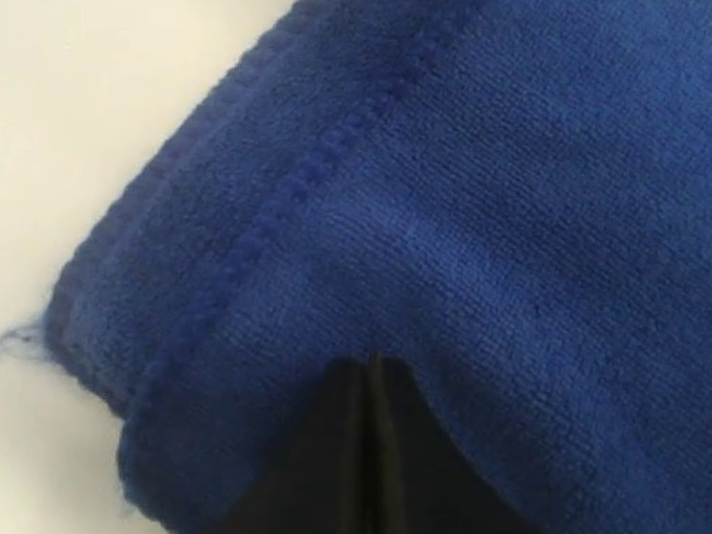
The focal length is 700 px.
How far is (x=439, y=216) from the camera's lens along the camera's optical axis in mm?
123

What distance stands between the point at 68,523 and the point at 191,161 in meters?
0.070

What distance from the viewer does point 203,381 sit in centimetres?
11.5

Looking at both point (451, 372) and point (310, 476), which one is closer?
point (310, 476)

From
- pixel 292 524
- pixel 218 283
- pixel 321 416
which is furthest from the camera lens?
pixel 218 283

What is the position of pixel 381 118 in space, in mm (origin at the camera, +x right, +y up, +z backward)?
(5, 27, -126)

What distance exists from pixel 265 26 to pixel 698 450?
114 millimetres

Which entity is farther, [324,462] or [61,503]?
[61,503]

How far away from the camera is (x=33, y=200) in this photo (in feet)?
0.457

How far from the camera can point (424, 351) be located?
11.8 centimetres

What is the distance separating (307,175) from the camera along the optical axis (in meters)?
0.122

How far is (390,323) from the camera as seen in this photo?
0.118m

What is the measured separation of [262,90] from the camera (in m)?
0.130

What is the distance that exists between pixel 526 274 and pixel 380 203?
0.094ft

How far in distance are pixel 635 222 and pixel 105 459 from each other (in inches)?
4.20

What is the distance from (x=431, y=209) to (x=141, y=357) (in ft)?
0.181

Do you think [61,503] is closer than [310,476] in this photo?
No

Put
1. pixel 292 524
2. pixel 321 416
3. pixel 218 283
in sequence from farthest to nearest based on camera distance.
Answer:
pixel 218 283 → pixel 321 416 → pixel 292 524

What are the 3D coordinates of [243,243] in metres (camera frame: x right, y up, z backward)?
(-0.019, 0.004, -0.118)

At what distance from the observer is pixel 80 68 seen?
0.142 m

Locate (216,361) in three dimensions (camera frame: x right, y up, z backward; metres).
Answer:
(-0.023, -0.015, -0.115)

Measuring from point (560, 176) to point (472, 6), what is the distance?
37 millimetres

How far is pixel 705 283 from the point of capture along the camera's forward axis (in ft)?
0.414
